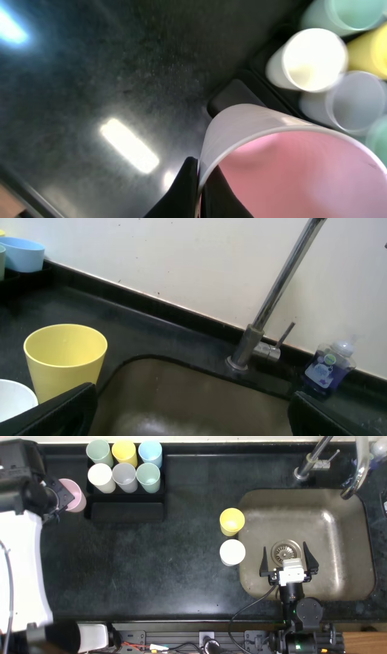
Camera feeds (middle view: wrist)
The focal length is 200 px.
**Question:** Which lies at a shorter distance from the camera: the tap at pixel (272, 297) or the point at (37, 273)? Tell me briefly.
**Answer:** The tap at pixel (272, 297) is in front.

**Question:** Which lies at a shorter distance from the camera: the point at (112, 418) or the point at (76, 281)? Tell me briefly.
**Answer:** The point at (112, 418) is in front.

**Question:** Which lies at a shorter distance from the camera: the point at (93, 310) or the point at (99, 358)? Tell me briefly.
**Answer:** The point at (99, 358) is in front.

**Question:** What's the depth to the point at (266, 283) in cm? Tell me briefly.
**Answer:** 46.8 centimetres.

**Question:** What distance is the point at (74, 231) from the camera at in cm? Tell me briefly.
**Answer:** Around 45.5 centimetres.

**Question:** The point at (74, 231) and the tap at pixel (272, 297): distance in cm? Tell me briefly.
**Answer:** Around 46.1 centimetres.

